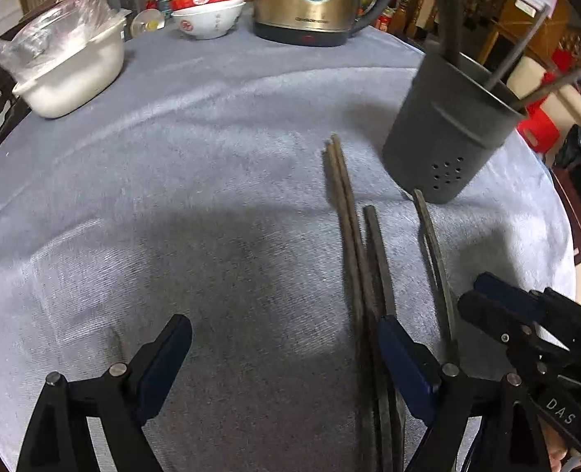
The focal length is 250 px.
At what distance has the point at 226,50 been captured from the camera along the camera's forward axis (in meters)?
0.272

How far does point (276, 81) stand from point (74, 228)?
9.18 inches

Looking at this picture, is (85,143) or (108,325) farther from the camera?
(85,143)

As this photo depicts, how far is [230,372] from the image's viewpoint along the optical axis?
4.49 inches

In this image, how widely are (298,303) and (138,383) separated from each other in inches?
3.62

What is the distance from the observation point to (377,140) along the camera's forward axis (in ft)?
0.660

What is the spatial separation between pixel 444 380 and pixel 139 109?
1.000ft

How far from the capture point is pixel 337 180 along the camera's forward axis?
169 millimetres

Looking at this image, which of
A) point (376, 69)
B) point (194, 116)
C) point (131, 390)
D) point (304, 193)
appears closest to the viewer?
point (131, 390)

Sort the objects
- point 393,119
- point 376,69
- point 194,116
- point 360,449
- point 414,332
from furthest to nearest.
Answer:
point 376,69 → point 393,119 → point 194,116 → point 414,332 → point 360,449

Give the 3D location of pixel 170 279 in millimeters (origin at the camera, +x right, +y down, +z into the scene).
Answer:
(-69, 25, 132)

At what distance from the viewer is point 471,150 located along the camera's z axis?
12.6 cm

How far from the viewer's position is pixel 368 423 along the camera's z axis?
0.345 feet

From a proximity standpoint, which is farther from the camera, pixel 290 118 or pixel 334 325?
pixel 290 118

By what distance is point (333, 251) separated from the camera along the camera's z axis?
149 millimetres

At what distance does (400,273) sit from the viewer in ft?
0.483

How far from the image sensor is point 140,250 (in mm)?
137

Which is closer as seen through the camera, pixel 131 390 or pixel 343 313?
pixel 131 390

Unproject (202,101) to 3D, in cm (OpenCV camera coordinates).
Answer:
(-8.2, -12.9, 20.6)

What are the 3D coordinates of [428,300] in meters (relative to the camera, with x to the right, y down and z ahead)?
(0.089, 0.040, 0.141)

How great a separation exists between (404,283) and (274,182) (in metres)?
0.108

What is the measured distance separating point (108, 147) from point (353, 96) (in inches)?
9.63

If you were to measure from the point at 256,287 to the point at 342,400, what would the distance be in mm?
79
